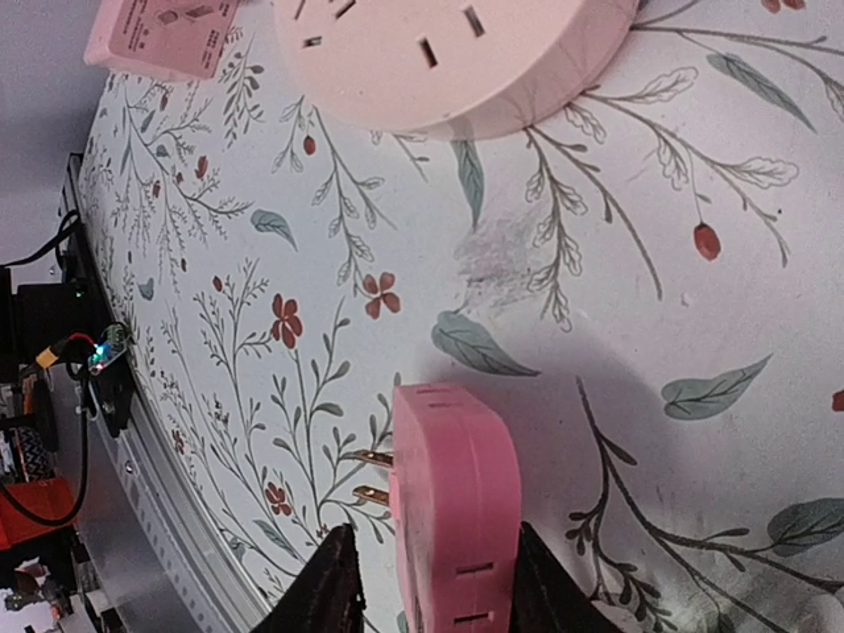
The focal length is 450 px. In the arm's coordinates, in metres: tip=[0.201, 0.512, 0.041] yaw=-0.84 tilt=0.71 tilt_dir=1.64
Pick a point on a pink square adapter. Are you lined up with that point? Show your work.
Pink square adapter: at (455, 482)
Where the gripper would land if it went straight down: (430, 544)
Error right in the image ≈ 0.016 m
Error up in the image ≈ 0.025 m
Image right, in the arm's axes = (cos(yaw), sin(yaw)) = (cos(-0.84), sin(-0.84)) = (0.667, -0.745)
Image up, in the arm's axes = (-sin(yaw), cos(yaw)) = (0.745, 0.667)
Move = error right · image right + error up · image up = 0.016 · (0.667, -0.745) + 0.025 · (0.745, 0.667) = (0.029, 0.005) m
New position = tip + move = (0.201, 0.512) + (0.029, 0.005) = (0.230, 0.517) m
Length of the move = √(0.029² + 0.005²) = 0.029 m
Lined up (within 0.02 m)? 0.029 ≥ 0.02, so no
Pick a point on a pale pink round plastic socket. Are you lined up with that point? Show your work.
Pale pink round plastic socket: at (446, 69)
Where the gripper would land if it went straight down: (430, 544)
Error right in the image ≈ 0.009 m
Error up in the image ≈ 0.102 m
Image right, in the arm's axes = (cos(yaw), sin(yaw)) = (cos(-0.84), sin(-0.84)) = (0.667, -0.745)
Image up, in the arm's axes = (-sin(yaw), cos(yaw)) = (0.745, 0.667)
Move = error right · image right + error up · image up = 0.009 · (0.667, -0.745) + 0.102 · (0.745, 0.667) = (0.082, 0.061) m
New position = tip + move = (0.201, 0.512) + (0.082, 0.061) = (0.283, 0.573) m
Length of the move = √(0.082² + 0.061²) = 0.102 m
Lined up (within 0.02 m)? 0.102 ≥ 0.02, so no
